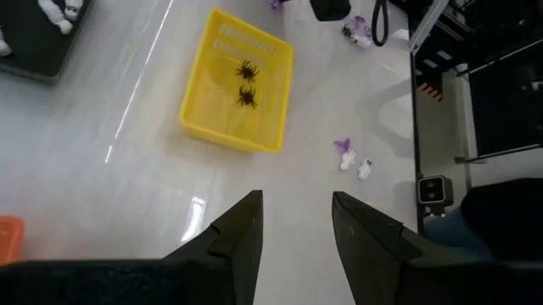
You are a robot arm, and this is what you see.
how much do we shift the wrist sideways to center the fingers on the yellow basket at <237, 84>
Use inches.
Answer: 2.3 in to the left
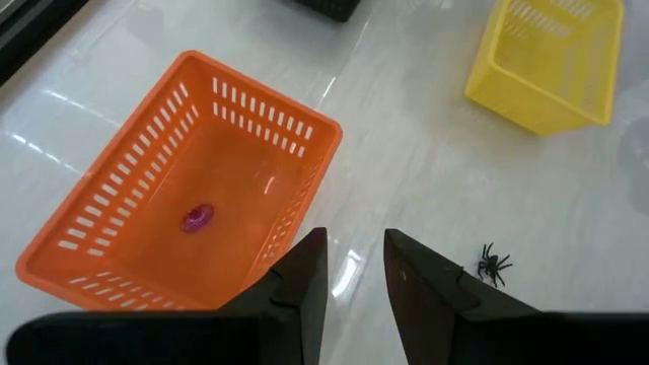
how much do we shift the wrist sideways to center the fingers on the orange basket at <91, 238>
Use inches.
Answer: 5.5 in to the left
